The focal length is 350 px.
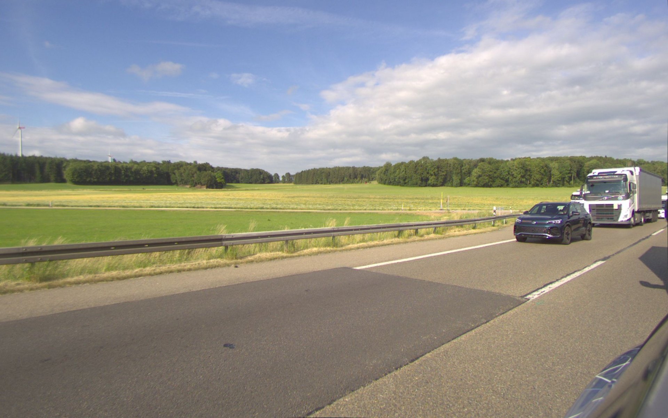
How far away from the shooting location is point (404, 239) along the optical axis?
14159 mm

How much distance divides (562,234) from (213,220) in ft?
135

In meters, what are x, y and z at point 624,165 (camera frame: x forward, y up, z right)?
(23.81, 2.61, 20.33)

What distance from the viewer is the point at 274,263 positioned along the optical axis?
903cm

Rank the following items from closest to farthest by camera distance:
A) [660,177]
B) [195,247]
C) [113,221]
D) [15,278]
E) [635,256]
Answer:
[15,278] < [195,247] < [635,256] < [660,177] < [113,221]

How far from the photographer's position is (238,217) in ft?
174

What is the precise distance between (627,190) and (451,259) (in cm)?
1973

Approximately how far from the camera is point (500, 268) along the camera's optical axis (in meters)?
8.09

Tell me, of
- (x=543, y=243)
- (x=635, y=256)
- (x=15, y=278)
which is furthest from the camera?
(x=543, y=243)

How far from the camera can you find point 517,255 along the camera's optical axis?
10.1 m

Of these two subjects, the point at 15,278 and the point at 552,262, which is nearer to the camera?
the point at 15,278

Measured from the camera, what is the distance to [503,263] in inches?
346

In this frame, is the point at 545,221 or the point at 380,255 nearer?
the point at 380,255

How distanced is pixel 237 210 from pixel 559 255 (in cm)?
6199

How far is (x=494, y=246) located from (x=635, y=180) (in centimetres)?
1640

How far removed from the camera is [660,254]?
10258mm

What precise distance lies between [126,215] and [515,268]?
205 feet

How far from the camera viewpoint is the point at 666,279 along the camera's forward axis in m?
6.86

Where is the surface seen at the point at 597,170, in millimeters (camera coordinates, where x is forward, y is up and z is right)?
(23816, 2293, 18466)

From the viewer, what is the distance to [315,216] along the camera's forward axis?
5658 centimetres

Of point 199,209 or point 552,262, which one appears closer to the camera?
point 552,262

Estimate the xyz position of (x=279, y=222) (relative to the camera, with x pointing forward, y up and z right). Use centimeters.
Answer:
(4292, -212, -627)

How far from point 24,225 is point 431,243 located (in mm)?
45320
